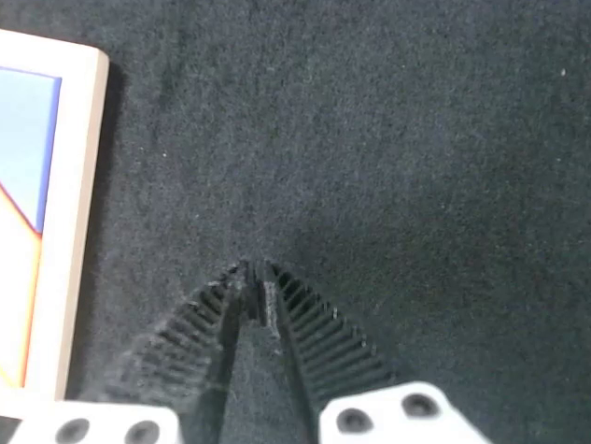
What distance separates the spot at (568, 321) from the spot at (338, 90)?
[1] 0.04 m
[2] 0.11 m
[3] 0.07 m
[4] 0.18 m
2
The spot at (568, 321) — depth?
[1] 0.15 m
[2] 1.33 m
[3] 0.64 m
[4] 0.31 m
1
How far from the camera would you say the spot at (338, 90) is?
[1] 0.25 m
[2] 0.14 m
2
Could you estimate how far the spot at (442, 194) is from the camera?
[1] 0.14 m
[2] 0.07 m
1
Range to the spot at (273, 78)?
[1] 0.03 m
[2] 0.14 m
[3] 0.28 m
[4] 0.07 m
2
In this photo, does the spot at (520, 111) lie less than 0.07 m from the point the shot was taken from?
[1] No
[2] Yes
1
Estimate how far from the lens the spot at (470, 408) is.
[1] 0.26 m
[2] 0.15 m
[3] 0.43 m
[4] 0.74 m
2
